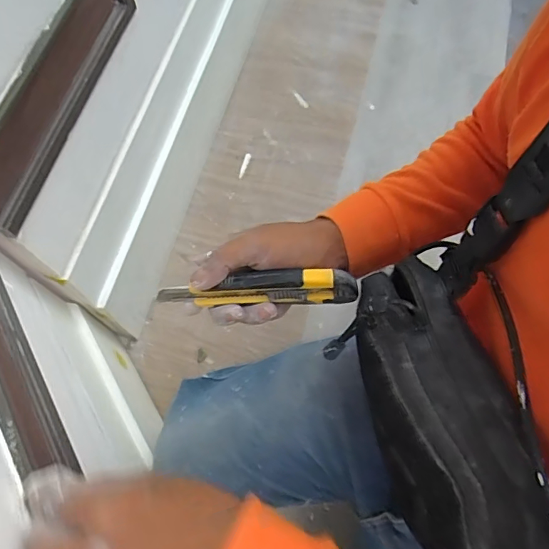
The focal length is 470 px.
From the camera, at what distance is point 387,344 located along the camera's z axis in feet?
1.14

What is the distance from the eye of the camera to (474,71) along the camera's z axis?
116.1 cm

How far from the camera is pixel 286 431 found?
0.51m

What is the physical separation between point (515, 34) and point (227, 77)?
71.9 cm

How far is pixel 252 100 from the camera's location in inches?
43.02

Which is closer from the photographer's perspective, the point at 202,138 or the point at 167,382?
the point at 167,382

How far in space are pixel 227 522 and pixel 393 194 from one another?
29.2 cm

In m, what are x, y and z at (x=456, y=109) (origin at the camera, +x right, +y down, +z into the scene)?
(0.438, -0.397, 1.126)

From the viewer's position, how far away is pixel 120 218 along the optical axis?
830 millimetres

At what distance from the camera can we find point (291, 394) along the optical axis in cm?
51.6

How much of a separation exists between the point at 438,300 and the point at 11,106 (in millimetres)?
442

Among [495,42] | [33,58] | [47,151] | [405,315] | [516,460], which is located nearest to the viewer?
[516,460]

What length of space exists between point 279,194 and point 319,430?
594 mm

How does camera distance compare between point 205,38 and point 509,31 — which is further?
point 509,31

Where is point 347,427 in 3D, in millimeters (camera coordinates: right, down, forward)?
(78, 163, 499)

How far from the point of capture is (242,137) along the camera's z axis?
1.05m

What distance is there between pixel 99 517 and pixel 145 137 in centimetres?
65.4

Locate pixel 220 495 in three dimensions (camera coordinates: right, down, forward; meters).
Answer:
(-0.032, 0.134, 0.282)

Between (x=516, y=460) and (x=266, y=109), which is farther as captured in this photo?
(x=266, y=109)

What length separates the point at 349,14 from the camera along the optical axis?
1196 mm

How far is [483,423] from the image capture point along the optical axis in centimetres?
28.4

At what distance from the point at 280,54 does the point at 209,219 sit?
47.8 centimetres

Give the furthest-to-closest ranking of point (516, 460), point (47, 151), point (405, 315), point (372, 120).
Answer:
point (372, 120) → point (47, 151) → point (405, 315) → point (516, 460)
